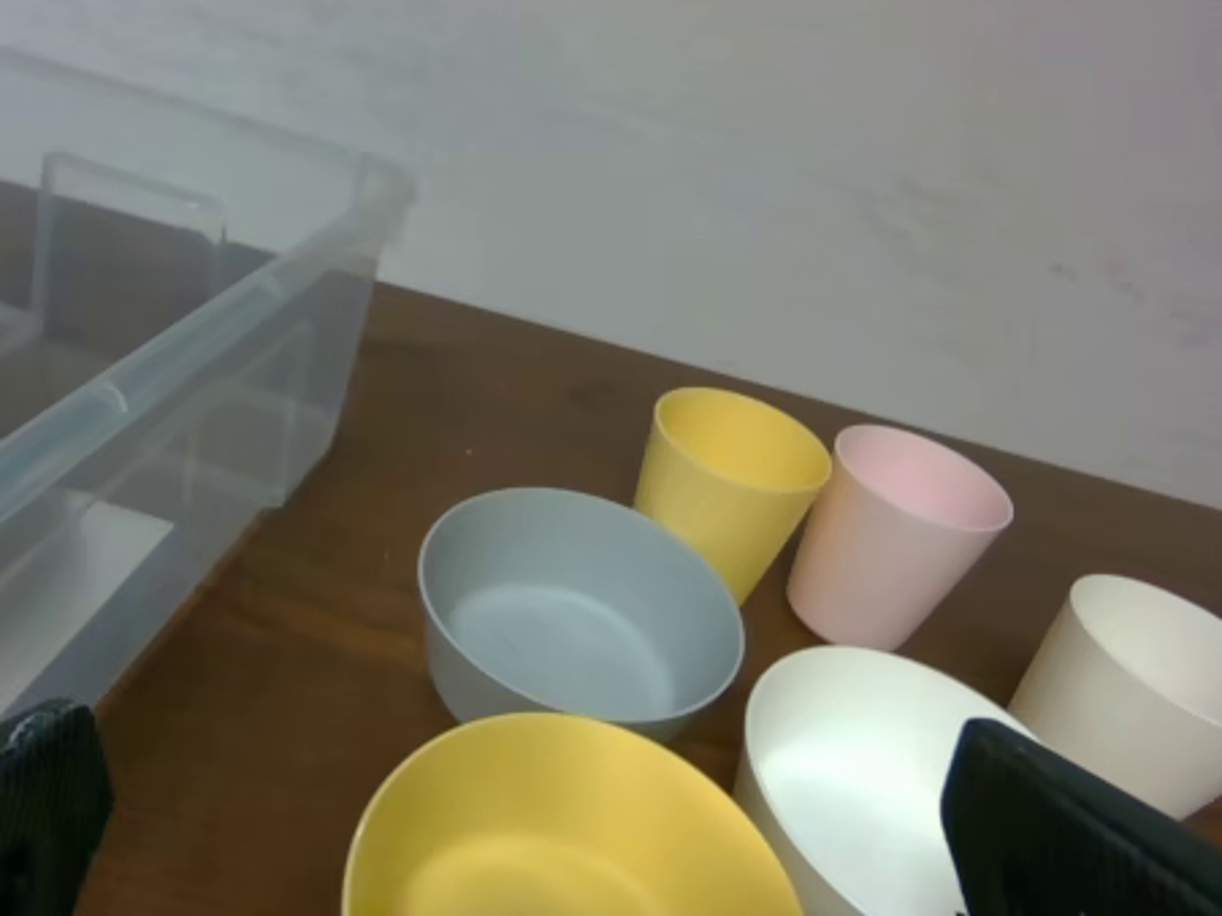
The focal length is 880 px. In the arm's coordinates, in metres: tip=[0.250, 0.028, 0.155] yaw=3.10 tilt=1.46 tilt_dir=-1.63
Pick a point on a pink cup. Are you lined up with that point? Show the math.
Pink cup: at (909, 516)
Where the gripper would land if it went straight down: below the picture
Gap right in the picture ~ 0.172 m
Gap up in the picture ~ 0.220 m
Picture right, in the arm's axes = (cos(yaw), sin(yaw)) = (cos(3.10), sin(3.10)) = (-0.999, 0.042)
Picture up, in the arm's axes = (-sin(yaw), cos(yaw)) = (-0.042, -0.999)
Move = gap right * picture right + gap up * picture up = 0.172 * (-0.999, 0.042) + 0.220 * (-0.042, -0.999) = (-0.181, -0.213) m
Target = tip + move = (0.250, 0.028) + (-0.181, -0.213) = (0.069, -0.185) m
Length of the move = sqrt((-0.181)**2 + (-0.213)**2) = 0.280 m
Lined up (within 0.02 m)? 0.280 >= 0.02, so no
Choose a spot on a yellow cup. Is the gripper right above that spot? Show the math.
Yellow cup: at (741, 497)
Where the gripper would land if it went straight down: below the picture
Gap right in the picture ~ 0.105 m
Gap up in the picture ~ 0.220 m
Picture right, in the arm's axes = (cos(yaw), sin(yaw)) = (cos(3.10), sin(3.10)) = (-0.999, 0.042)
Picture up, in the arm's axes = (-sin(yaw), cos(yaw)) = (-0.042, -0.999)
Move = gap right * picture right + gap up * picture up = 0.105 * (-0.999, 0.042) + 0.220 * (-0.042, -0.999) = (-0.114, -0.215) m
Target = tip + move = (0.250, 0.028) + (-0.114, -0.215) = (0.136, -0.187) m
Length of the move = sqrt((-0.114)**2 + (-0.215)**2) = 0.243 m
Lined up (within 0.02 m)? 0.243 >= 0.02, so no
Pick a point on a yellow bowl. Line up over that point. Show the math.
Yellow bowl: at (548, 841)
Where the gripper would land if it went straight down: below the picture
Gap right in the picture ~ 0.040 m
Gap up in the picture ~ 0.109 m
Picture right, in the arm's axes = (cos(yaw), sin(yaw)) = (cos(3.10), sin(3.10)) = (-0.999, 0.042)
Picture up, in the arm's axes = (-sin(yaw), cos(yaw)) = (-0.042, -0.999)
Move = gap right * picture right + gap up * picture up = 0.040 * (-0.999, 0.042) + 0.109 * (-0.042, -0.999) = (-0.045, -0.107) m
Target = tip + move = (0.250, 0.028) + (-0.045, -0.107) = (0.205, -0.079) m
Length of the move = sqrt((-0.045)**2 + (-0.107)**2) = 0.116 m
Already lined up (within 0.02 m)? 0.116 >= 0.02, so no
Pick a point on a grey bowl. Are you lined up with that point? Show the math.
Grey bowl: at (583, 611)
Where the gripper would land if it went straight down: below the picture
Gap right in the picture ~ 0.058 m
Gap up in the picture ~ 0.222 m
Picture right, in the arm's axes = (cos(yaw), sin(yaw)) = (cos(3.10), sin(3.10)) = (-0.999, 0.042)
Picture up, in the arm's axes = (-sin(yaw), cos(yaw)) = (-0.042, -0.999)
Move = gap right * picture right + gap up * picture up = 0.058 * (-0.999, 0.042) + 0.222 * (-0.042, -0.999) = (-0.067, -0.219) m
Target = tip + move = (0.250, 0.028) + (-0.067, -0.219) = (0.183, -0.191) m
Length of the move = sqrt((-0.067)**2 + (-0.219)**2) = 0.229 m
Lined up (within 0.02 m)? 0.229 >= 0.02, so no
